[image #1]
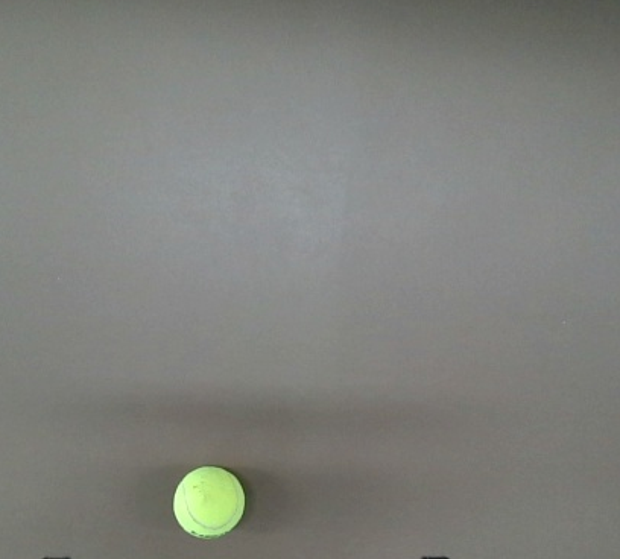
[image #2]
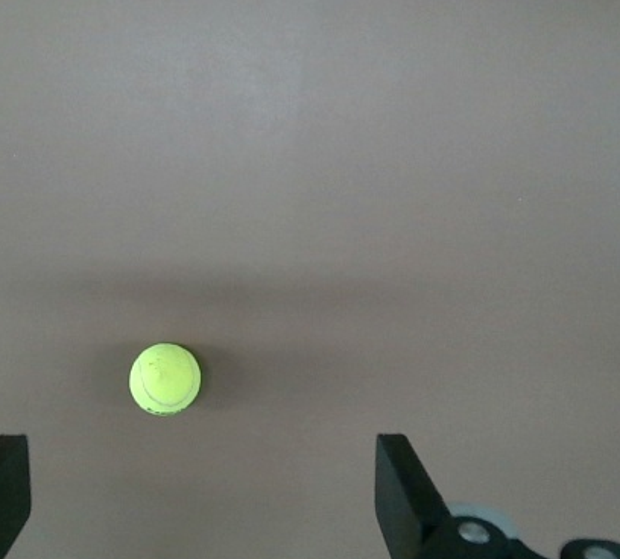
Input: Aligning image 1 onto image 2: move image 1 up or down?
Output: up
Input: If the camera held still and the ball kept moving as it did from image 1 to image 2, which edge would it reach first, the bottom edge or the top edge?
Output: the top edge
